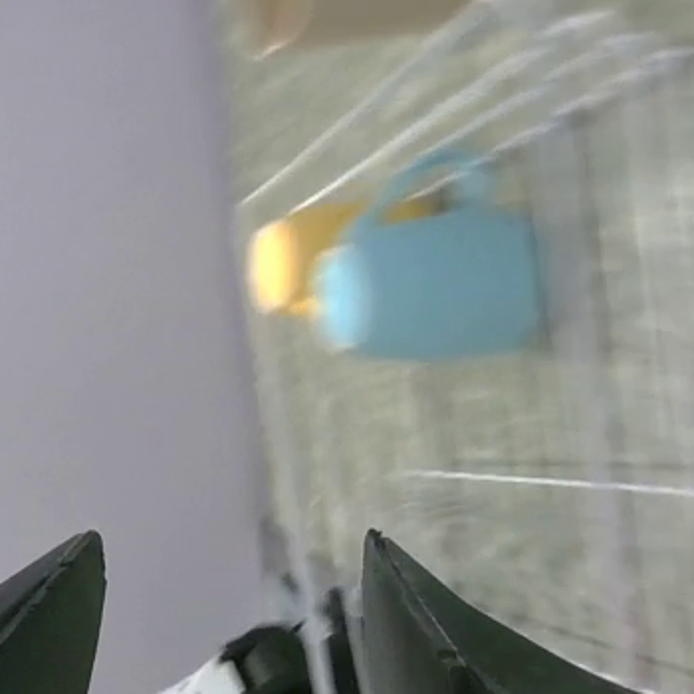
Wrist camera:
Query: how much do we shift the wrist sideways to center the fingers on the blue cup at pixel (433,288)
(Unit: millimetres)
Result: 98 millimetres right
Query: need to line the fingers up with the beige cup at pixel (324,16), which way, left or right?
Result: right
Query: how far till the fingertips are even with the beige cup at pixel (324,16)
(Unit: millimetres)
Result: 369 millimetres
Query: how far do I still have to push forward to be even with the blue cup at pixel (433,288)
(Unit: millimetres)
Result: 254 millimetres
